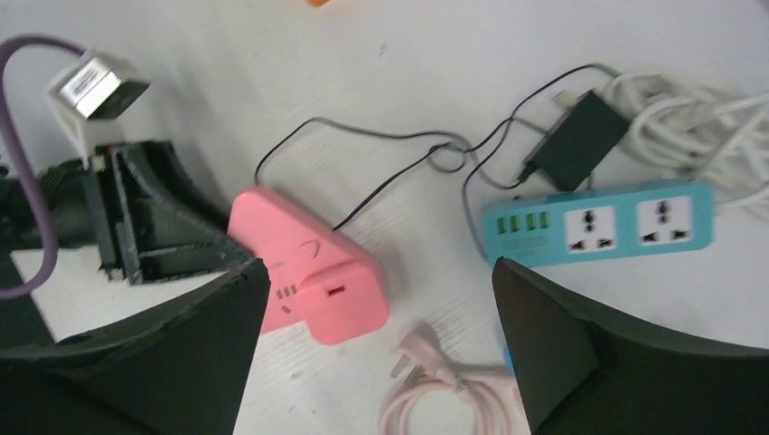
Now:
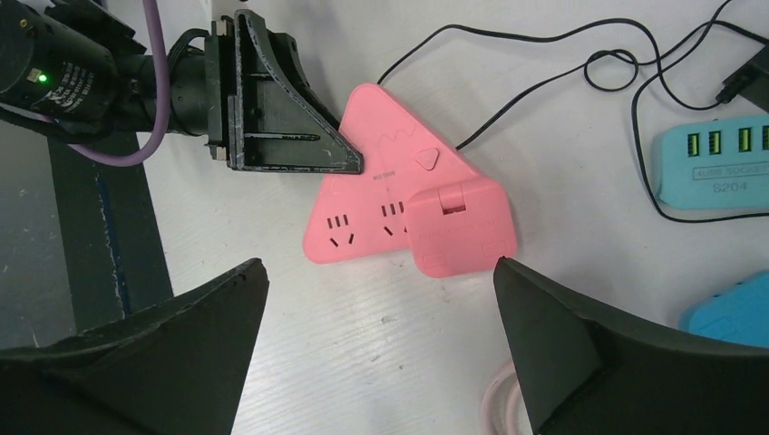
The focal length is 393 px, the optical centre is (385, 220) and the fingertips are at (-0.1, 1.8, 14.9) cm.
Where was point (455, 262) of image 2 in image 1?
[342, 331]
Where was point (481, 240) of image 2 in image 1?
[359, 312]
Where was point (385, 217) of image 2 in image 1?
[281, 298]
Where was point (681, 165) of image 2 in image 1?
[495, 239]
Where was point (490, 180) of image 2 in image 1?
[361, 262]
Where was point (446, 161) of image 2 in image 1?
[325, 250]
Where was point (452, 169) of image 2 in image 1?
[331, 255]
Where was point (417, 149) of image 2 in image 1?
[299, 242]
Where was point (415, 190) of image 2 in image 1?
[304, 275]
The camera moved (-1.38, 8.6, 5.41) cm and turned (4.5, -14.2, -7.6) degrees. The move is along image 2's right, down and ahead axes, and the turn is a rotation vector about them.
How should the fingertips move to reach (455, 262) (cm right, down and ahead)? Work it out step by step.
In image 1: (342, 331)
Lens distortion: small
Without the rotation = (342, 331) rotated by (-4.5, 14.2, 7.6) degrees = (423, 365)
Parallax in y = 365 − 262 = 103 px
Pixels from centre = 365 − 220 = 145 px
Depth = (focal length × move down − pixels from centre × move ahead) / parallax = (393 × 8.6 − 145 × 5.41) / 103 = (3379.8 − 784.45) / 103 = 2595.35 / 103 = 25.2 cm
Right of the camera = (x − centre x) × depth / focal length = (455 − 385) × 25.2 / 393 = 4.5 cm
Down from the camera = (y − centre y) × depth / focal length = (262 − 220) × 25.2 / 393 = 2.7 cm
Offset = (right, down, depth) − fingertips = (4.5, 2.7, 25.2) − (-0.1, 1.8, 14.9) = (4.6, 0.9, 10.3) cm
Between the fingers? no
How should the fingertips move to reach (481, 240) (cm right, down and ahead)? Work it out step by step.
In image 1: (359, 312)
Lens distortion: small
Without the rotation = (359, 312) rotated by (-4.5, 14.2, 7.6) degrees = (443, 349)
Parallax in y = 349 − 240 = 109 px
Pixels from centre = 349 − 220 = 129 px
Depth = (focal length × move down − pixels from centre × move ahead) / parallax = (393 × 8.6 − 129 × 5.41) / 109 = (3379.8 − 697.89) / 109 = 2681.91 / 109 = 24.6 cm
Right of the camera = (x − centre x) × depth / focal length = (481 − 385) × 24.6 / 393 = 6.0 cm
Down from the camera = (y − centre y) × depth / focal length = (240 − 220) × 24.6 / 393 = 1.3 cm
Offset = (right, down, depth) − fingertips = (6.0, 1.3, 24.6) − (-0.1, 1.8, 14.9) = (6.1, -0.5, 9.7) cm
Between the fingers? no
